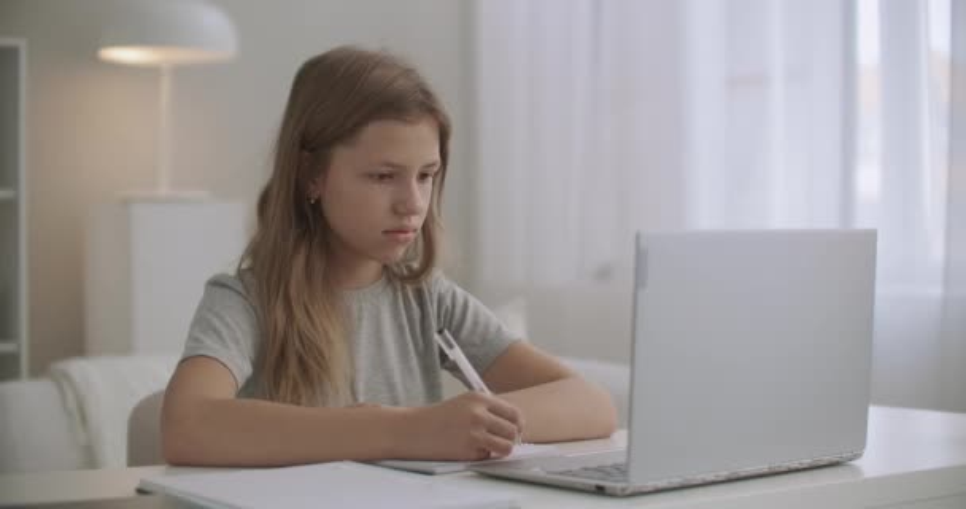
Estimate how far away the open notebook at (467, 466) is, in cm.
214.6
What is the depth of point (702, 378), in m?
2.06
